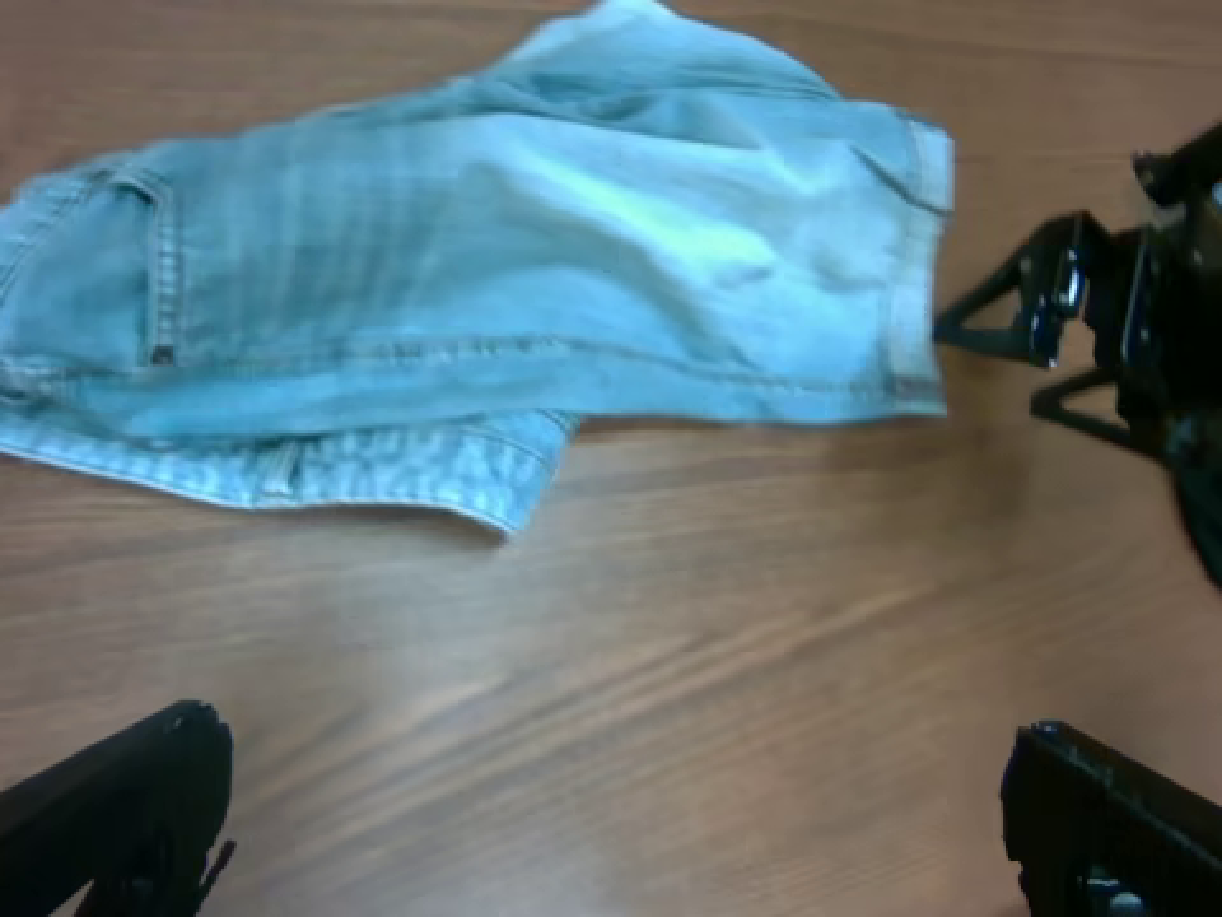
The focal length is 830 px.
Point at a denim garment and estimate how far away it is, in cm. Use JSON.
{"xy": [319, 309], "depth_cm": 35.4}
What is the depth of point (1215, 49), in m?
0.688
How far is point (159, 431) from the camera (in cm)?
35.0
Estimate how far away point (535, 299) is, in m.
0.410
